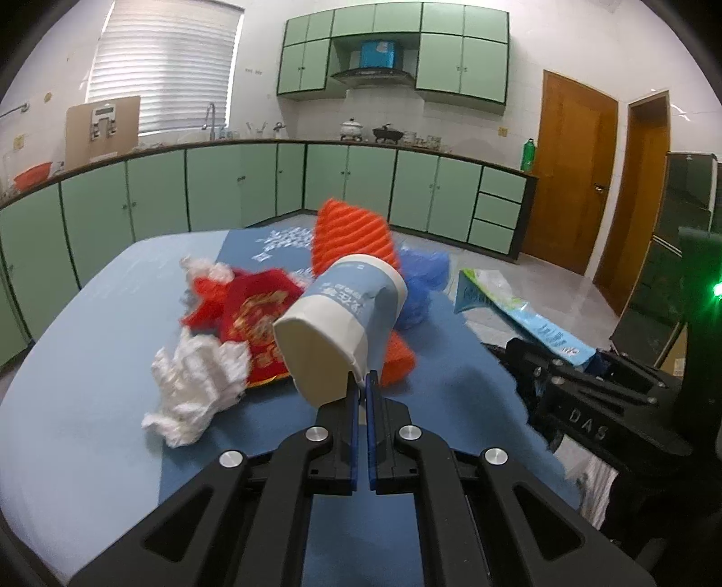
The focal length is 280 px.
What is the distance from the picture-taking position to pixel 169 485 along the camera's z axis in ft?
0.39

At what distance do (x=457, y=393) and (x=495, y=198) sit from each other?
7.024ft

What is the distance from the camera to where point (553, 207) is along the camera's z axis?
207.9 centimetres

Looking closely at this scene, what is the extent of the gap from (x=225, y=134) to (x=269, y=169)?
637 millimetres

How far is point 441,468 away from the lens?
0.198 feet

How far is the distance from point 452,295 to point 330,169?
1705mm

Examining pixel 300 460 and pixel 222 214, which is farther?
pixel 222 214

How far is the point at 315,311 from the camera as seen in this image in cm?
10.7

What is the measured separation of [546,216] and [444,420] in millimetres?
2792

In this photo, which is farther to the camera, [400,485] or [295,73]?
[295,73]

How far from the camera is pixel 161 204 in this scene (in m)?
1.27

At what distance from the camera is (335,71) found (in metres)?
2.02

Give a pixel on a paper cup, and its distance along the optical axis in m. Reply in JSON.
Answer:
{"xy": [341, 325], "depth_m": 0.108}

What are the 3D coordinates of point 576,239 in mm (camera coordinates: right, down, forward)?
(2157, -676, 2098)

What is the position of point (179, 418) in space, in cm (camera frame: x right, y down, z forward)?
(-12.2, 7.4, 14.4)

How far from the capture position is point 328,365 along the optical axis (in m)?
0.11

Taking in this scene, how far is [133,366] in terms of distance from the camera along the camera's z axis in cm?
19.2

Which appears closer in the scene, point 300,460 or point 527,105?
point 300,460
